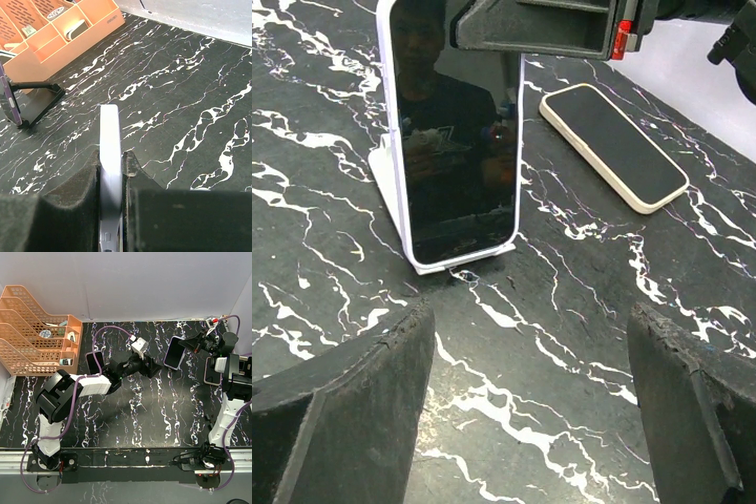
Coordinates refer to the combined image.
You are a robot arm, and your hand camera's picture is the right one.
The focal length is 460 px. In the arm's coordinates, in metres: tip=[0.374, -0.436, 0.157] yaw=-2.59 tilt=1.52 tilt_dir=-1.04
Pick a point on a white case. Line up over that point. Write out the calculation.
White case: pixel (456, 137)
Going straight down, the gripper lands at: (456, 427)
Error right in the image ≈ -0.030 m
Error up in the image ≈ 0.123 m
Image right, in the arm's axes = (cos(yaw), sin(yaw)) = (cos(-2.59), sin(-2.59)) = (-0.852, -0.524)
Image up, in the arm's axes = (-sin(yaw), cos(yaw)) = (0.524, -0.852)
Move = error right × image right + error up × image up = -0.030 × (-0.852, -0.524) + 0.123 × (0.524, -0.852) = (0.090, -0.089) m
New position = tip + move = (0.374, -0.436) + (0.090, -0.089) = (0.464, -0.525) m
Length of the move = √(0.090² + (-0.089)²) = 0.127 m
Lined up to begin with (within 0.02 m)? 0.127 ≥ 0.02, so no
